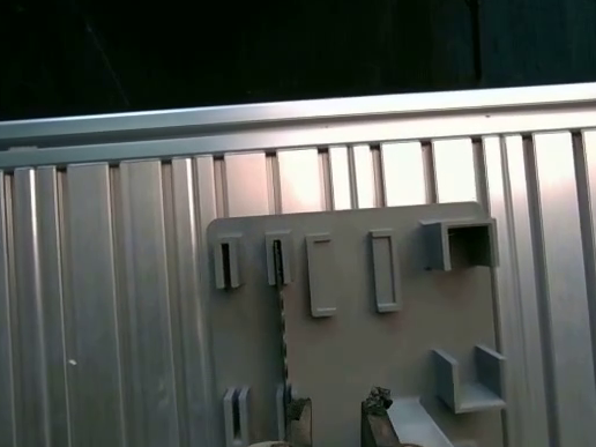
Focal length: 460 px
The segment joining the surface at <579, 440> and the surface at <477, 355> has a length of eleven centimetres.
The surface at <195, 138> and the surface at <388, 240> are sixteen centimetres apart.
From the viewpoint of this photo, the surface at <579, 440> is thirty-four centimetres away.
The camera sees the surface at <388, 240> at a depth of thirty-three centimetres.
Seen from the camera, the surface at <86, 360> lies at a depth of thirty-four centimetres.
The surface at <560, 378> is at a depth of thirty-four centimetres.
